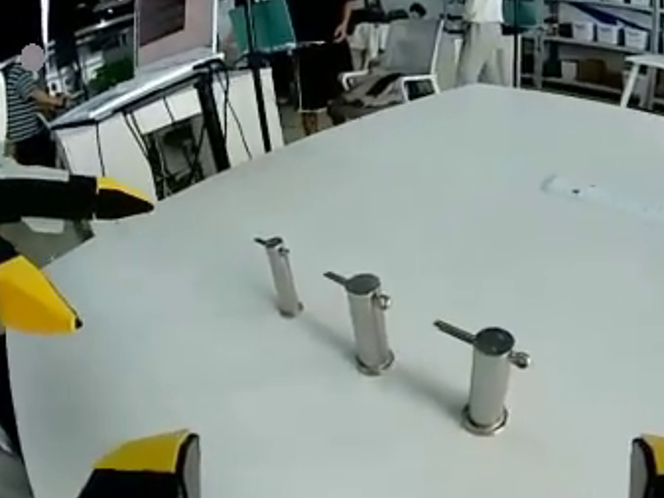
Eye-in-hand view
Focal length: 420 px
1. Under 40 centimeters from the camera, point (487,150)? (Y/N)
N
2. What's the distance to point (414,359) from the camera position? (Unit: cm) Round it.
The depth of point (414,359) is 26 centimeters.
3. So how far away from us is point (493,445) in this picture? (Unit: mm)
Point (493,445) has a depth from the camera of 194 millimeters.
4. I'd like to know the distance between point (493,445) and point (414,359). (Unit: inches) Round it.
Going straight from point (493,445) to point (414,359) covers 3 inches.
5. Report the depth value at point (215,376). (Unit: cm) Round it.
From the viewpoint of this photo, point (215,376) is 27 centimeters away.
